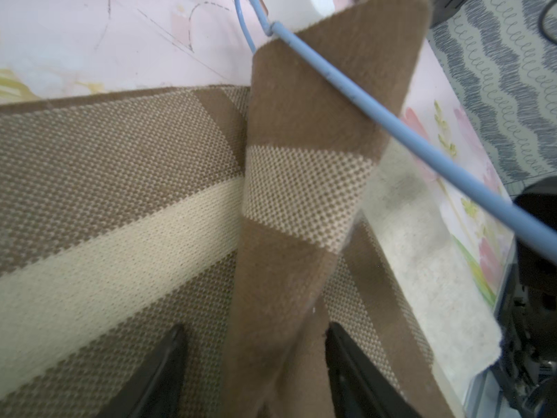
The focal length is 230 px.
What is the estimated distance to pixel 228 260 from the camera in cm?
11.0

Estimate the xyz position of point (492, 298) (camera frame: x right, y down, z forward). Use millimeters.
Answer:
(270, 106, 329)

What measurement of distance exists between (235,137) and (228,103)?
0.02 metres

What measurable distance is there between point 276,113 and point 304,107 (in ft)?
0.05

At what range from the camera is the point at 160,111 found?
11.0cm

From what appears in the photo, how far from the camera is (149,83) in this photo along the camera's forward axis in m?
0.14

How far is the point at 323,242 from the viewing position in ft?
0.28

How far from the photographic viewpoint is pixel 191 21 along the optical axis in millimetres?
169

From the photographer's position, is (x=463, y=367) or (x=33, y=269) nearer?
(x=33, y=269)

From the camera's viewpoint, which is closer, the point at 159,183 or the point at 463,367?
the point at 159,183

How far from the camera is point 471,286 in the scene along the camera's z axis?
23.3 cm

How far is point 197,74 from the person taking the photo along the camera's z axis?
16.0cm

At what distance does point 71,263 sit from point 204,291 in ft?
0.17

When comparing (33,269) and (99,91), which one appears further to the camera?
(99,91)

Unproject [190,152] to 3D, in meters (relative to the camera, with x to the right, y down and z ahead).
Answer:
(-0.044, -0.027, 0.113)

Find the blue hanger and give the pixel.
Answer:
(397, 130)

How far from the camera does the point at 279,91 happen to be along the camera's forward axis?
0.339 feet

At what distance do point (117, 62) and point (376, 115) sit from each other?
0.15 meters
